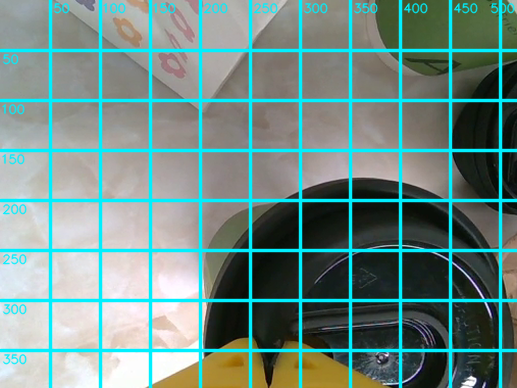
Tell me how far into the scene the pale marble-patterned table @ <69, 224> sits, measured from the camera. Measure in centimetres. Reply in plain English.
I'd say 19.2 cm.

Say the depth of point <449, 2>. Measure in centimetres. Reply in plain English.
Close to 16.2 cm.

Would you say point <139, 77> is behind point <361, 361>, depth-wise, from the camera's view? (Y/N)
Y

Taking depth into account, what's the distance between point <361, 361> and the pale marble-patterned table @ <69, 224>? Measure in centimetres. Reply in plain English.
Just about 15.0 cm.

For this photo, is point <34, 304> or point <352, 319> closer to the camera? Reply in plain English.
Point <352, 319> is nearer the lens.

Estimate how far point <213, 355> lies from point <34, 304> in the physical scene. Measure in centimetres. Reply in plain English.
It's about 14.6 cm.

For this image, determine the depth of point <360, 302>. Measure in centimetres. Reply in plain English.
I'd say 9.9 cm.

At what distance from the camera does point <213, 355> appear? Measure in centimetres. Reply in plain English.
It's 8.1 cm away.

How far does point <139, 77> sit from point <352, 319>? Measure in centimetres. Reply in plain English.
Roughly 15.8 cm in a straight line.

